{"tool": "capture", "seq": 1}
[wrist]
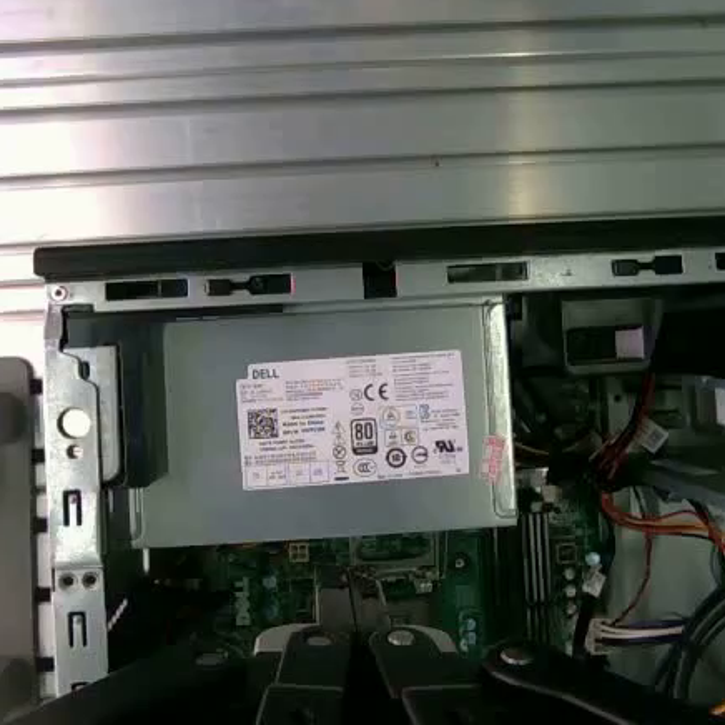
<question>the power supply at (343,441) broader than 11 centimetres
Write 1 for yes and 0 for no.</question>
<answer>0</answer>
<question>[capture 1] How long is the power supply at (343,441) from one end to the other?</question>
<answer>about 11.5 centimetres</answer>
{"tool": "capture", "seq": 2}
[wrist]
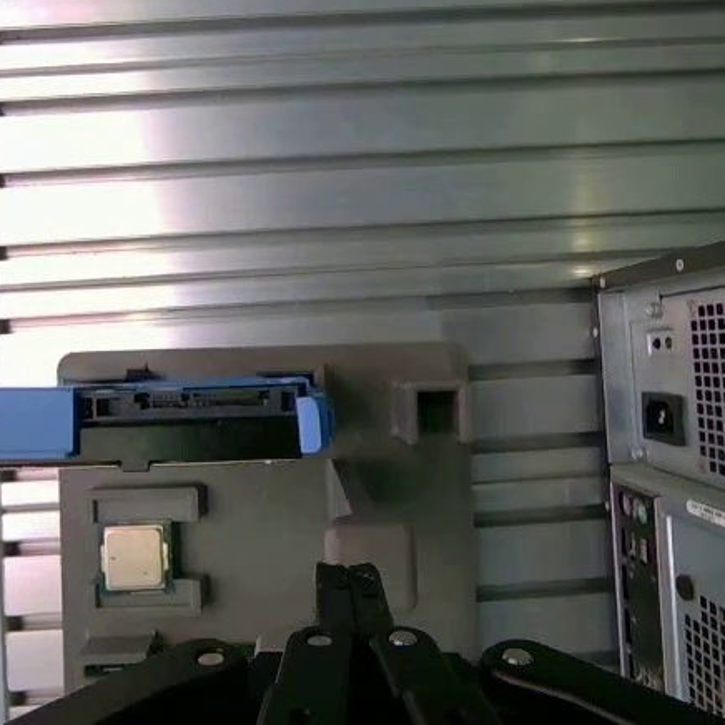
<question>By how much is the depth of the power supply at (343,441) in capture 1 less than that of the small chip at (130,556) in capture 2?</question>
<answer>10.8 centimetres</answer>
